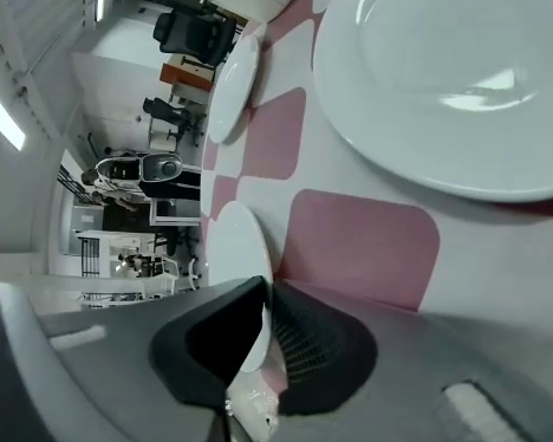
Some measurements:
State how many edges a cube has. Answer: 12 edges
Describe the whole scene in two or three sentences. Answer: White plates sit on a pink and white checkered surface, seen sideways past the dark fingertips of a gripper. Behind the surface is a bright room with white walls, black office chairs and assorted furniture.
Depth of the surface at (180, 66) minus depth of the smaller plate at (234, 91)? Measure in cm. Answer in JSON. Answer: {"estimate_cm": 201}
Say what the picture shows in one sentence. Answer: A gripper is over a checkered tabletop set with white dishes, with an office-like room in the background.
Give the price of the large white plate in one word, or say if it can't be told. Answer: Unknown
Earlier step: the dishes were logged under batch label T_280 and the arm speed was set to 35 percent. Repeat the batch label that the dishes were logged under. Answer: T_280
